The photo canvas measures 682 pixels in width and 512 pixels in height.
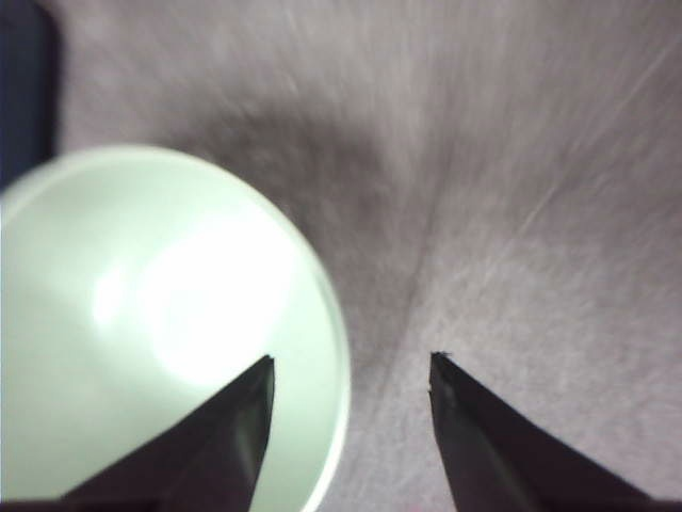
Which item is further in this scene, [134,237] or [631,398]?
[134,237]

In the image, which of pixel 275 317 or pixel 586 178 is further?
pixel 275 317

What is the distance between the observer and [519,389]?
173 mm

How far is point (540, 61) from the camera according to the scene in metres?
0.166

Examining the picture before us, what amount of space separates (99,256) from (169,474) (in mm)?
136

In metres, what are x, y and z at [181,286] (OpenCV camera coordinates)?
(-0.069, 0.013, 0.196)

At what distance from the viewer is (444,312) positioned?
177 mm

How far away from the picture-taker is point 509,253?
171 millimetres

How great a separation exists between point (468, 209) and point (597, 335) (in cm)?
6.2

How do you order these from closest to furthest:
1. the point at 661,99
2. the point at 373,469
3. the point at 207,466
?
the point at 207,466 < the point at 661,99 < the point at 373,469

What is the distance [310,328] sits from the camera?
185 mm

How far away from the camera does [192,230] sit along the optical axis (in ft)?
0.628

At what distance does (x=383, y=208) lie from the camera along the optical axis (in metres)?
0.179

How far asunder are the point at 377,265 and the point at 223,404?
0.313 ft

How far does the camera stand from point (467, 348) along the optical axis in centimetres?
17.6

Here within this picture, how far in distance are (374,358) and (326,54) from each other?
0.378 feet

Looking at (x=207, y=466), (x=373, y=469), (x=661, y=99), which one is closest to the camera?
(x=207, y=466)

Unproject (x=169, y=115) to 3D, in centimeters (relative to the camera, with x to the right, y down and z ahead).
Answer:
(-7.2, -5.5, 19.3)

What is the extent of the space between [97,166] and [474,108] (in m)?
0.129

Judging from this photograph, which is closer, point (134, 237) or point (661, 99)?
point (661, 99)

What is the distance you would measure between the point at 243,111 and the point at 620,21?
0.445 ft

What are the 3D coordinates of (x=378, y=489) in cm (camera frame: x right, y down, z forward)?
(1.1, 9.0, 18.6)

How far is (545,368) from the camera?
0.171 m
